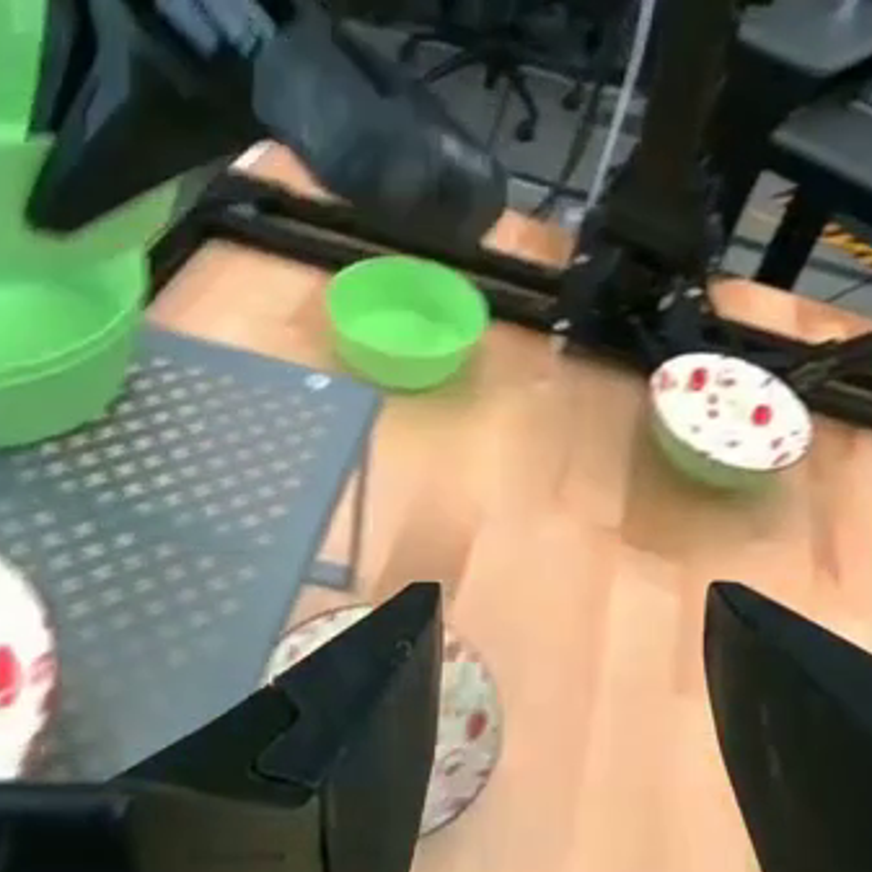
the green bowl near (407, 309) - width	118 mm
